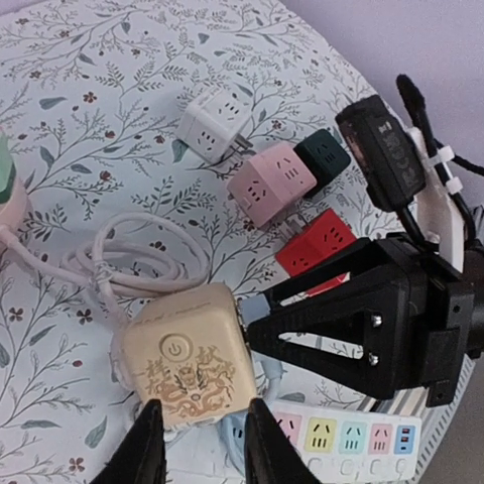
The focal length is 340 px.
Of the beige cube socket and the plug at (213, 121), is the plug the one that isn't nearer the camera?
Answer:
Yes.
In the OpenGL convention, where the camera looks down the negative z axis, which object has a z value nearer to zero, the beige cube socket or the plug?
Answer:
The beige cube socket.
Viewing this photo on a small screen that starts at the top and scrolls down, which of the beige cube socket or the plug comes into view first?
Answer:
The plug.
